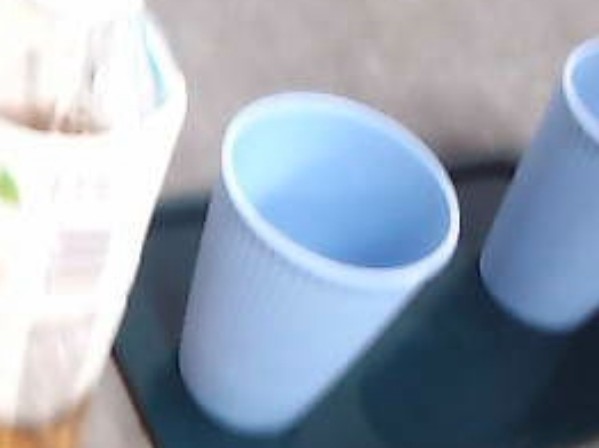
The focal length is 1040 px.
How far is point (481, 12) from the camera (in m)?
0.638
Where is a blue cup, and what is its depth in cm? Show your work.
Pixel: (334, 209)
Opposite edges: (285, 426), (360, 103)
Size in pixels = √((360 − 285)² + (426 − 103)²) = 332 px
Physical size ≈ 12.3 cm
Depth = focal length × physical size ÷ size in pixels = 1040 × 12.3 ÷ 332 = 38.5 cm
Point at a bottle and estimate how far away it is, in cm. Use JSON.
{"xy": [56, 78], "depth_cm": 24.1}
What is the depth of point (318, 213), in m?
0.391
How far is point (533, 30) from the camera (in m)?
0.640
